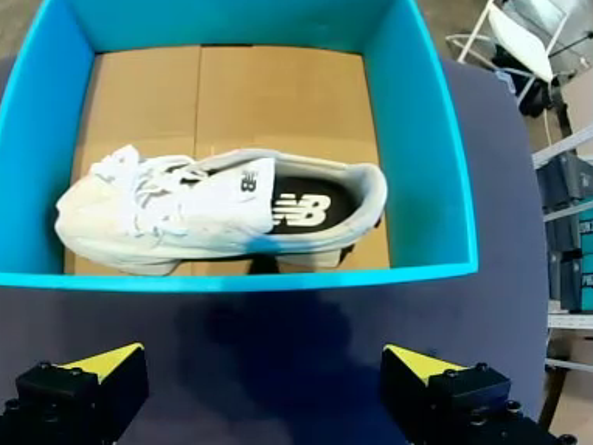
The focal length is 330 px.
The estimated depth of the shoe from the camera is 22.0 cm.
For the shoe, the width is 7.8 cm.
